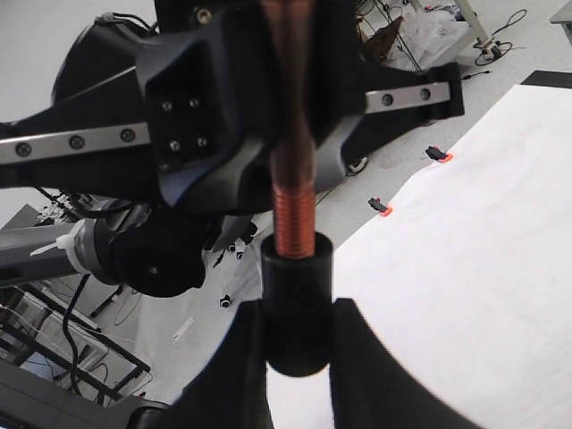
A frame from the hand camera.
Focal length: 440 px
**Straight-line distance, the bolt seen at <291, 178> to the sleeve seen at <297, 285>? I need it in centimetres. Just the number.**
2.5

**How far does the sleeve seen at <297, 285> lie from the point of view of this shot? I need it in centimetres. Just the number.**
10.0

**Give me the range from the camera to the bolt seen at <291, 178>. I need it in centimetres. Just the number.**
9.2

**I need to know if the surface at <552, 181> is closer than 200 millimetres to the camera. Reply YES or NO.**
NO

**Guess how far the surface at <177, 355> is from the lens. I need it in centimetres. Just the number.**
243.2

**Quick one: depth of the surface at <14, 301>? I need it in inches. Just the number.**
93.9

